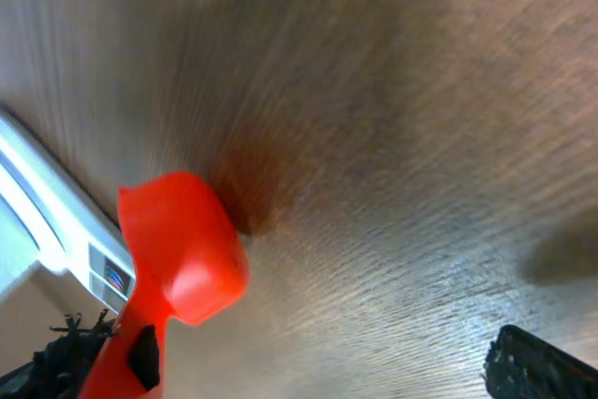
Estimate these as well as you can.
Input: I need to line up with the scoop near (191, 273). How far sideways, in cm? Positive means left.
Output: +4.4
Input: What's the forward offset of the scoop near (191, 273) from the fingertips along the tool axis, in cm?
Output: 3.7
